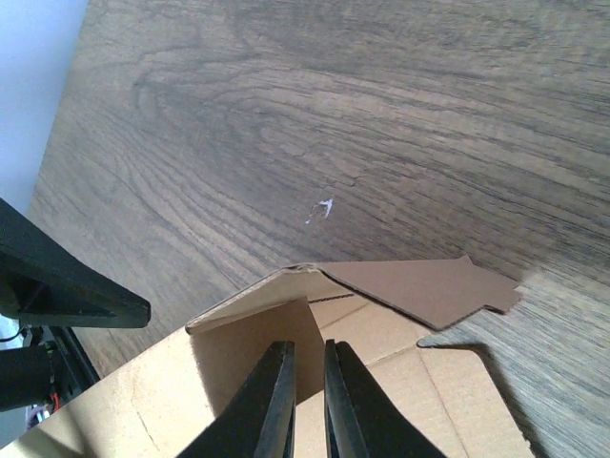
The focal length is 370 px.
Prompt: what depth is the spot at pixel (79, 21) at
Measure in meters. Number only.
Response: 0.554

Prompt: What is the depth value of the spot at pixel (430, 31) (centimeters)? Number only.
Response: 20.0

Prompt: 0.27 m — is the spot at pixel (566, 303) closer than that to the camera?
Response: yes

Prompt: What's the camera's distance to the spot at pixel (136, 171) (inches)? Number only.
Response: 14.7

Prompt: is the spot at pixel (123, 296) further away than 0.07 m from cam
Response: yes

